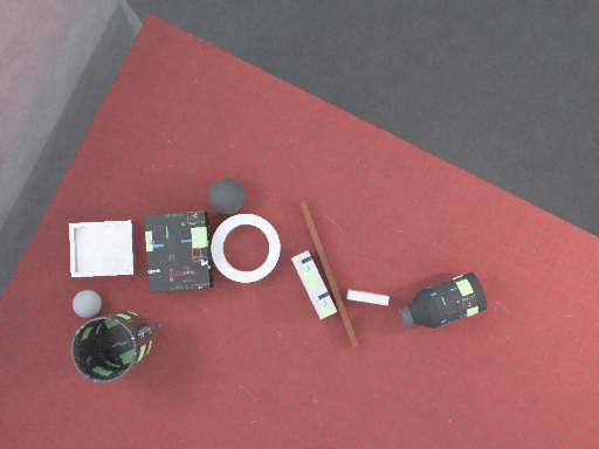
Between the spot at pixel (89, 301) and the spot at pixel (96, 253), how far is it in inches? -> 3.2
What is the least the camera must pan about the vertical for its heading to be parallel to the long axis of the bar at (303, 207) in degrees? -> 19
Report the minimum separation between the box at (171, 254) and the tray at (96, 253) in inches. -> 1.1
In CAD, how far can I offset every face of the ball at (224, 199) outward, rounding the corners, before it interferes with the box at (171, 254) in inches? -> 0.5
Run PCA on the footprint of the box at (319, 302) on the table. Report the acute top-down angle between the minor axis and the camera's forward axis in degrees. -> 65
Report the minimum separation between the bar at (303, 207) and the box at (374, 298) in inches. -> 0.4
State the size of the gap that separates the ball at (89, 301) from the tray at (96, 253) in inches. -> 0.8
